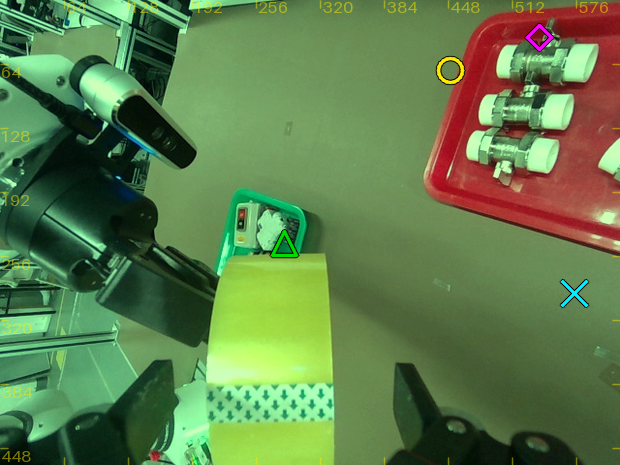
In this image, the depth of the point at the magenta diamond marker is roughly 48.6 centimeters.
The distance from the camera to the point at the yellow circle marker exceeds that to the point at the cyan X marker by 13.5 centimeters.
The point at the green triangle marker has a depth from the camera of 79.0 centimeters.
